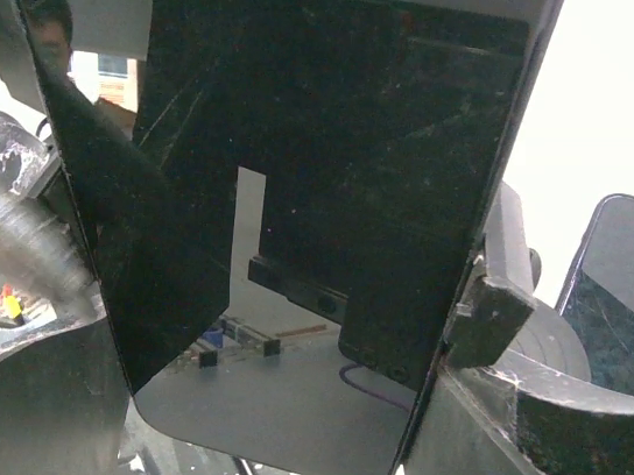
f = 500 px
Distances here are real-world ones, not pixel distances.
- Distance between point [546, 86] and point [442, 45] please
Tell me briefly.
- Around 35.6 centimeters, point to point.
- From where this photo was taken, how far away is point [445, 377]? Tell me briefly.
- It's 8.2 centimeters away.
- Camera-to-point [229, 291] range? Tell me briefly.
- Looks like 9.5 centimeters.
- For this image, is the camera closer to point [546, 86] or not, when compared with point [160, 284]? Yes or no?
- no
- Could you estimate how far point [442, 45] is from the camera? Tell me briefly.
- Close to 6.6 centimeters.
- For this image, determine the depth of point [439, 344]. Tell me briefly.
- The depth is 8.5 centimeters.
